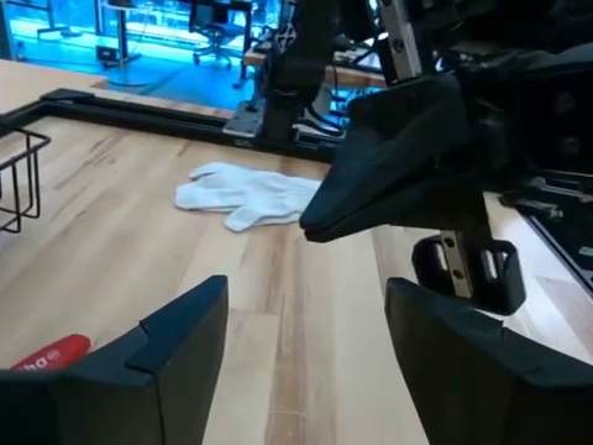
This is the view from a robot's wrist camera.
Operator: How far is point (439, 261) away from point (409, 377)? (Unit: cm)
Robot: 16.0 cm.
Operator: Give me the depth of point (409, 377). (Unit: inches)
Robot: 3.6 in.
